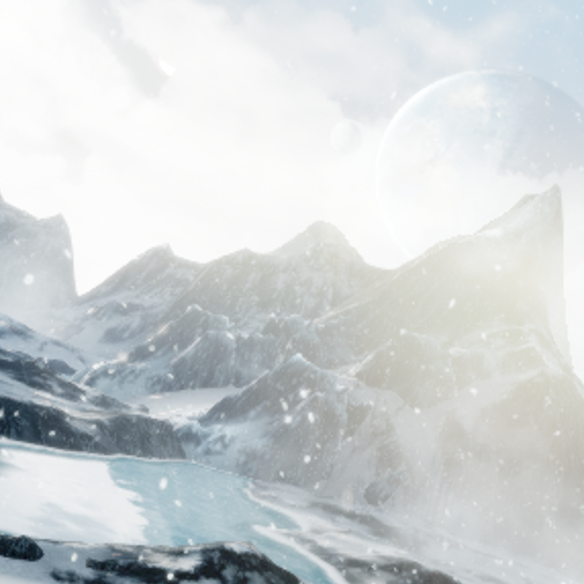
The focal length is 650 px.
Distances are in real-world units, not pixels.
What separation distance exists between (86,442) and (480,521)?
750 inches

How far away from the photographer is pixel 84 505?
57.6 feet

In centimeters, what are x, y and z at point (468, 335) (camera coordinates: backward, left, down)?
(-4877, -1383, 354)

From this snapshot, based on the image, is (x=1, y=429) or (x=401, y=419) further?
(x=401, y=419)

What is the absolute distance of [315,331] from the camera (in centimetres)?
5460

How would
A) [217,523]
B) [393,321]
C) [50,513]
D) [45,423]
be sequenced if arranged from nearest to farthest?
[50,513], [217,523], [45,423], [393,321]

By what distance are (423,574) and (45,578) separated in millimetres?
9887

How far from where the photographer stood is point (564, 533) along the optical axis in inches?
1268

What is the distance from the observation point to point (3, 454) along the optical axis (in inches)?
774

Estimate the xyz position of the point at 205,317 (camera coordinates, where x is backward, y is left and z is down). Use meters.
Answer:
(-49.65, 5.53, 1.83)

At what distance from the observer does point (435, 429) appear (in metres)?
36.8

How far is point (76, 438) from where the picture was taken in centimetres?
2353

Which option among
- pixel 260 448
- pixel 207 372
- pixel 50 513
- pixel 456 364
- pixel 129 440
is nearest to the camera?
pixel 50 513

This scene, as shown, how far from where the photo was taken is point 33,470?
1927cm

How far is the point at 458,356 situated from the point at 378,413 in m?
8.33

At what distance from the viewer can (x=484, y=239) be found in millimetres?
63547

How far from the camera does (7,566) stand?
10686 mm

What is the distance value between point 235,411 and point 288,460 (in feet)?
13.7

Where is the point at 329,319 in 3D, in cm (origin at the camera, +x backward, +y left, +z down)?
(-5893, -395, 254)

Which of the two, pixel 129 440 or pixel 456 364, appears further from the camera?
pixel 456 364

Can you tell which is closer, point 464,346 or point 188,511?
point 188,511

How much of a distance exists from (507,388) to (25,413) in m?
27.7

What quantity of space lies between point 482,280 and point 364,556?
144 feet
